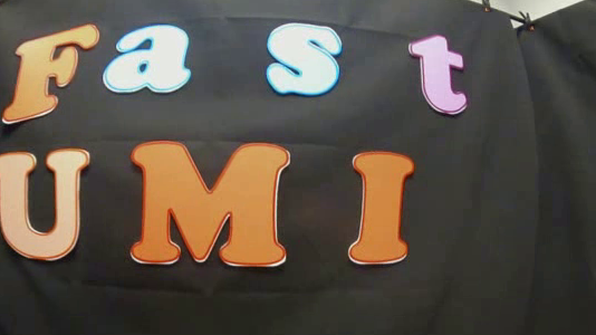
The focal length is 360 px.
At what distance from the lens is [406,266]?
0.838 m

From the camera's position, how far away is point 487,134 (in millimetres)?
930

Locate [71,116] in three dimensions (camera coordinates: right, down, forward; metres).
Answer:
(-0.569, -0.174, 0.780)

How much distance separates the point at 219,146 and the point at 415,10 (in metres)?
0.748

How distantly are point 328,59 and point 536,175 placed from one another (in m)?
0.733

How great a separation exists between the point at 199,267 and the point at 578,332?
1.089 metres

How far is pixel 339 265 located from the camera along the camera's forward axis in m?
0.817

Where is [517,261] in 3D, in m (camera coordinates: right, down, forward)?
(0.655, 0.292, 0.888)

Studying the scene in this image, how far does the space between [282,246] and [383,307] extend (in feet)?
1.031

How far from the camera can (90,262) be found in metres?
0.745

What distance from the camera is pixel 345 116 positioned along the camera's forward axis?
0.862 m

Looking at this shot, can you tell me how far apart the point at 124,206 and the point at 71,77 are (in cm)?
43.5

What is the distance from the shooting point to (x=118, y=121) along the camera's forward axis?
0.795 m

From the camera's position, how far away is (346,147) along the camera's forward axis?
0.855 meters

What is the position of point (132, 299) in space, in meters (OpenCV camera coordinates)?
(-0.406, 0.353, 0.749)

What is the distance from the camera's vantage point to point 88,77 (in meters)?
0.799

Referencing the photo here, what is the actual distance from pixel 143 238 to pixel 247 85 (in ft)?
1.575

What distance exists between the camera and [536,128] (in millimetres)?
961
